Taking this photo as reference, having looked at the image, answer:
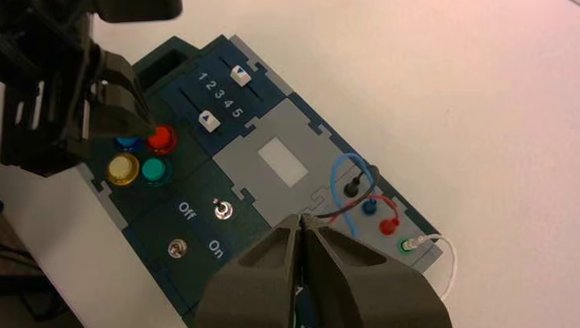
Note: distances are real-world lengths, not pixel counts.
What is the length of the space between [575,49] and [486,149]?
0.196 metres

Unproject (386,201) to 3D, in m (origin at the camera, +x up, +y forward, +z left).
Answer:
(-0.034, 0.317, -0.088)

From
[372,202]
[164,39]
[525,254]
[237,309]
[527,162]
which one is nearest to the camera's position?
[237,309]

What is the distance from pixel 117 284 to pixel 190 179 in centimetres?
16.6

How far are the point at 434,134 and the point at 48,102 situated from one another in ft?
1.298

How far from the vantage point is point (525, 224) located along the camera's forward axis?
0.393 meters

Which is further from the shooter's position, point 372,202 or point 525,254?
point 525,254

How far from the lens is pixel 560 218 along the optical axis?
0.394 metres

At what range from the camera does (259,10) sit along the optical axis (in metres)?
0.499

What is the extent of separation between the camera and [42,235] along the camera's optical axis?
1.321ft

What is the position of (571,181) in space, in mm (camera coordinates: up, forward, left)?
(-20, 408, -325)

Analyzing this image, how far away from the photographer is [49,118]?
0.643 feet

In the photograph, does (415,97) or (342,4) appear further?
(342,4)

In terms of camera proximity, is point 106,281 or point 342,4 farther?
point 342,4

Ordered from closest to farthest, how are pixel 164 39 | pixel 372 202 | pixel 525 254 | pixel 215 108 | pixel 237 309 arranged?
1. pixel 237 309
2. pixel 372 202
3. pixel 215 108
4. pixel 525 254
5. pixel 164 39

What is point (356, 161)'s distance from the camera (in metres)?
0.331

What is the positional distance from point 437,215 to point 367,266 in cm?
34.5

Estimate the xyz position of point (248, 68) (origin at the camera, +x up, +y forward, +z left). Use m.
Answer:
(0.102, 0.367, 0.044)

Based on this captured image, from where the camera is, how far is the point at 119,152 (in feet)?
1.115

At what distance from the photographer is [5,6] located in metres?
0.179

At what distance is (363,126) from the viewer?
43.7 cm

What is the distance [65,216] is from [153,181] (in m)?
0.173

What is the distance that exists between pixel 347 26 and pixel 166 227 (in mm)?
361
